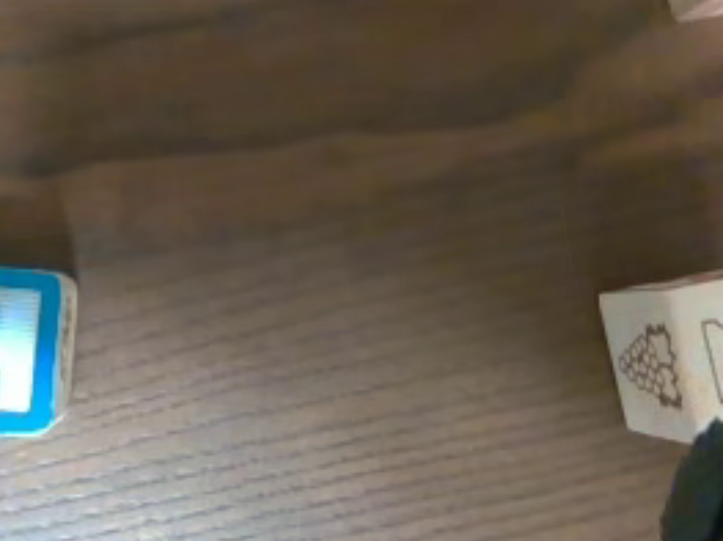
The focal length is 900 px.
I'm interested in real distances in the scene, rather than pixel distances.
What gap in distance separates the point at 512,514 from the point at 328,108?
0.322 ft

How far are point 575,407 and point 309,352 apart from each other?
0.199 ft

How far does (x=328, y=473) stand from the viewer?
0.196 metres

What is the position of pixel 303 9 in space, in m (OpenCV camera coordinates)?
(-0.014, -0.060, 0.203)

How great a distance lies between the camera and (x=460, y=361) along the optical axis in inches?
8.06

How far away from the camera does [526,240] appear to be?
21.0 cm

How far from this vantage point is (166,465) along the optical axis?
189 mm

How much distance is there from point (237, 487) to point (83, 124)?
86 millimetres

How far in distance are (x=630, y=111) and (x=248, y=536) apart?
0.425ft

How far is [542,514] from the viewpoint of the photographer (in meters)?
0.206

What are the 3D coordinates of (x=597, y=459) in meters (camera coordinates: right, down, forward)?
(0.051, 0.042, 0.210)

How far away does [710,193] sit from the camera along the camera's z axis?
221 mm

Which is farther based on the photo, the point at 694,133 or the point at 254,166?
the point at 694,133

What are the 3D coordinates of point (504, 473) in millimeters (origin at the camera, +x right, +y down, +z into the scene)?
(30, 44, 205)

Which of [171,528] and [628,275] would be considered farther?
[628,275]

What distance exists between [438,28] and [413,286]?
0.060 m

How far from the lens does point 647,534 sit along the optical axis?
21.1 centimetres

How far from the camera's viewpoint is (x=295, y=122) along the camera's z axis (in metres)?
0.200

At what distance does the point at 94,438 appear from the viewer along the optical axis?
186mm

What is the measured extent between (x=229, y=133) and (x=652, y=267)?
0.101 m
